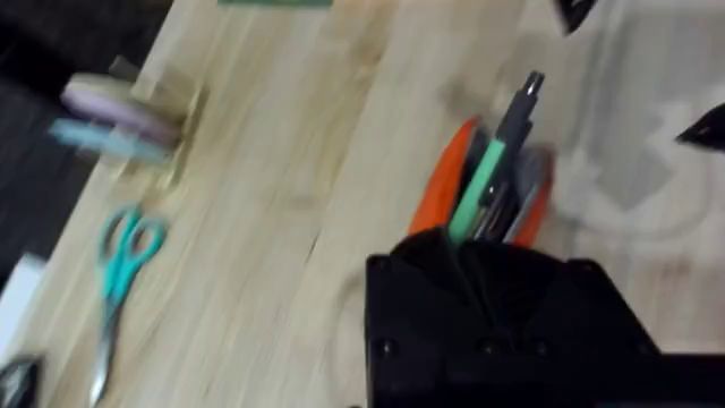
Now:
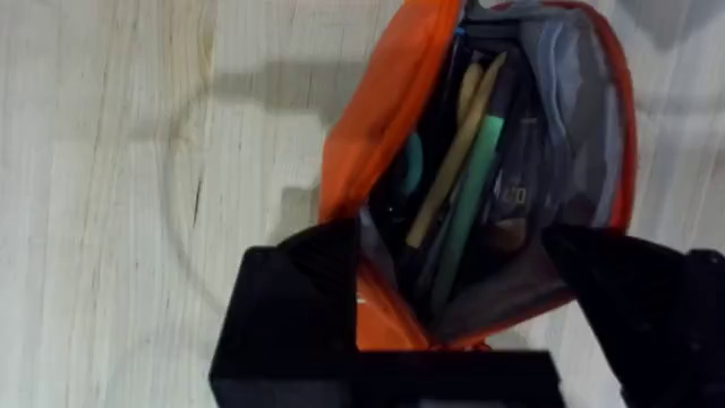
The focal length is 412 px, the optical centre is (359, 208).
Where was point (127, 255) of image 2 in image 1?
[270, 261]
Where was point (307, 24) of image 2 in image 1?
[397, 146]
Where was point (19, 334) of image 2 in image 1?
[198, 298]
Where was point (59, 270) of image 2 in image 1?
[231, 263]
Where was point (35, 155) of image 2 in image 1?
[239, 198]
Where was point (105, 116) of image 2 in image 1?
[280, 182]
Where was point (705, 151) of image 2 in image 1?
[658, 250]
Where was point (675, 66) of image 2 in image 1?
[632, 192]
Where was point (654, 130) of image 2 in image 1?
[618, 231]
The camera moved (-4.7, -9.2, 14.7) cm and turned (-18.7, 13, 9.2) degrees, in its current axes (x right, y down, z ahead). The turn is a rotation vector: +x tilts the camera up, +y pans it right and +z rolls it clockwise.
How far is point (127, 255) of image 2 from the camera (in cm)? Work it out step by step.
In image 1: (270, 261)
Lens distortion: small
Without the rotation = (270, 261) rotated by (18.7, -13, -9.2) degrees = (163, 147)
Disparity in y = 147 - 255 = -108 px
Pixels from centre = 147 - 208 = -61 px
Depth = (focal length · move down - pixels from centre · move ahead) / disparity = (412 · (-9.2) - (-61) · 14.7) / (-108) = (-3790.4 - (-896.7)) / (-108) = -2893.7 / (-108) = 26.8 cm
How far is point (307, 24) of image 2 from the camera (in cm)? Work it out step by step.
In image 1: (397, 146)
Lens distortion: small
Without the rotation = (397, 146) rotated by (18.7, -13, -9.2) degrees = (278, -4)
Disparity in x = 278 - 307 = -29 px
Pixels from centre = 278 - 359 = -81 px
Depth = (focal length · move right - pixels from centre · move ahead) / disparity = (412 · (-4.7) - (-81) · 14.7) / (-29) = (-1936.4 - (-1190.7)) / (-29) = -745.7 / (-29) = 25.7 cm
